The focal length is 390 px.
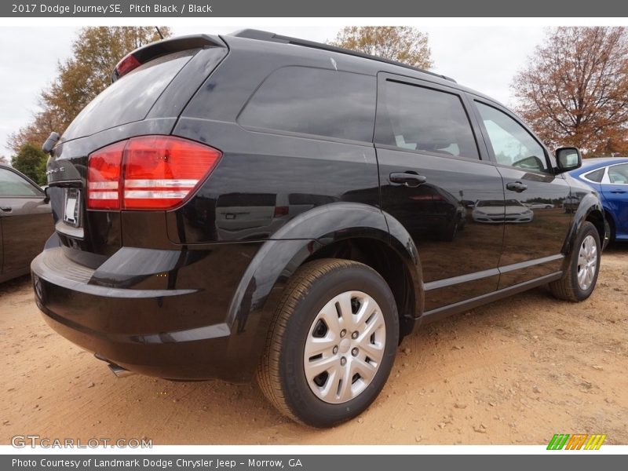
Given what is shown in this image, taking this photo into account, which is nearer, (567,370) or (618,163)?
(567,370)

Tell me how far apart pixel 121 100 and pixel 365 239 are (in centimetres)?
136

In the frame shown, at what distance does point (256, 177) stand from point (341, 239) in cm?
51

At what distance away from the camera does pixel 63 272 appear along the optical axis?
1.74 meters

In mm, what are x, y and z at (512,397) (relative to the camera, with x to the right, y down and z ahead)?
(1092, 893, 2135)

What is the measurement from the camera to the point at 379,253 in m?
2.19

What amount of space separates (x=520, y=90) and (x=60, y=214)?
961 inches

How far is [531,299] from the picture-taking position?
3.85m

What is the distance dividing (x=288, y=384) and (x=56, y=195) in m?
1.58

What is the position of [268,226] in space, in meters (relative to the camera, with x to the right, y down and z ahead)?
(-0.19, -0.04, 1.59)

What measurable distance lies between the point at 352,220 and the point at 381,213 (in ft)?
0.72

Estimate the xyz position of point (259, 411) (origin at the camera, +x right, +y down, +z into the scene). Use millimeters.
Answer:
(-291, 939, 2064)

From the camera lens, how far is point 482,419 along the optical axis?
1956 millimetres

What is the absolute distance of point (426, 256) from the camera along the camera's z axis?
7.30 feet

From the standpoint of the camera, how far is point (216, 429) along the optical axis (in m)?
1.93

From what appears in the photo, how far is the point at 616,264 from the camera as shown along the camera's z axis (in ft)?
17.3

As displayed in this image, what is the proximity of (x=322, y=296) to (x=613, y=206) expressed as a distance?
6269 mm

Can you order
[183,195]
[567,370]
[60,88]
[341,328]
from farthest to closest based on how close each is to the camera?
[60,88] → [567,370] → [341,328] → [183,195]

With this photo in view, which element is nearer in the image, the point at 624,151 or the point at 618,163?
the point at 618,163

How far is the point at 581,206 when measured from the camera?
3.57 metres

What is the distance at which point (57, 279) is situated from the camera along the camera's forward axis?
1.68m

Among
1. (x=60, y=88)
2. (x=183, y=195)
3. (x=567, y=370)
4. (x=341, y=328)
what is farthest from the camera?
(x=60, y=88)

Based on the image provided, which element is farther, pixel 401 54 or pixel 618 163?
pixel 401 54
